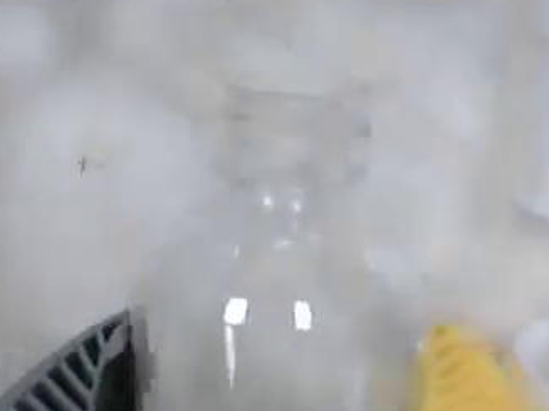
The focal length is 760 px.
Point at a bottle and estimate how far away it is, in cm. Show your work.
Position in the image: (277, 343)
Opposite edges: (148, 352), (410, 362)
Size in the image = sqrt((410 - 148)**2 + (362 - 352)**2) = 262 px
Actual size ~ 4.2 cm
Distance from the camera = focal length * actual size / size in the image = 760 * 4.2 / 262 = 12.2 cm
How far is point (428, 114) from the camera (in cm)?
12.2
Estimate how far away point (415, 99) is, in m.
0.12
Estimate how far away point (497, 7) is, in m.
0.12
